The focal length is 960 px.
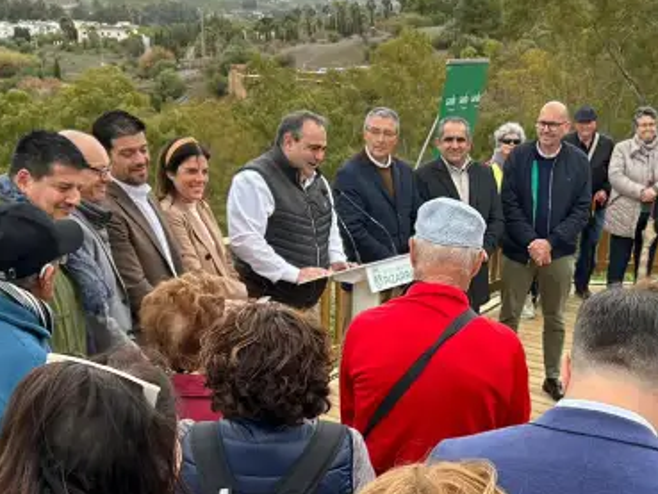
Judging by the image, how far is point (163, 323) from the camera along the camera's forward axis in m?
3.10

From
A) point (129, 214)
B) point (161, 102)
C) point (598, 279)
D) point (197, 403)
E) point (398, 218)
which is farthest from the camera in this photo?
point (161, 102)

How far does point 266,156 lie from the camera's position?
538cm

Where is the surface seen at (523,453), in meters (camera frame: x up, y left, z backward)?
(-0.44, -0.41, -1.98)

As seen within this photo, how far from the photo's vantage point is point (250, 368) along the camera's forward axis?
237cm

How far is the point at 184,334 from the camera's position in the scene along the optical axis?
307 centimetres

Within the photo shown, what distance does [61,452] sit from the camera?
1736mm

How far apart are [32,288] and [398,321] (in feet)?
3.63

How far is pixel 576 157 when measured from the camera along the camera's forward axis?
21.4ft

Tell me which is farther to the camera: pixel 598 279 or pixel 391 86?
pixel 391 86

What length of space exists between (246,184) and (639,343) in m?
3.38

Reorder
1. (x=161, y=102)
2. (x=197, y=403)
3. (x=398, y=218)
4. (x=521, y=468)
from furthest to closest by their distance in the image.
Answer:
(x=161, y=102), (x=398, y=218), (x=197, y=403), (x=521, y=468)

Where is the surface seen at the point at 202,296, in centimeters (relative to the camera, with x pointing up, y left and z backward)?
(-16, 39, -310)

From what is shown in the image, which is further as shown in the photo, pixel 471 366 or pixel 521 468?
pixel 471 366

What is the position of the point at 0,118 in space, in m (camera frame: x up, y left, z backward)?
(4.84, 12.59, -40.44)

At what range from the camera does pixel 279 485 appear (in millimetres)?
2328

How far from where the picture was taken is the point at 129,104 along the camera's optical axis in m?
42.1

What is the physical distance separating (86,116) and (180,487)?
128 ft

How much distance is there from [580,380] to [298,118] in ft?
10.9

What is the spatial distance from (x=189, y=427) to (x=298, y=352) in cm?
34

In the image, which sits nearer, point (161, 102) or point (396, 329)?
point (396, 329)

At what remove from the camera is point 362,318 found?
3.23 metres

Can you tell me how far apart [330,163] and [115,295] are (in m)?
38.7
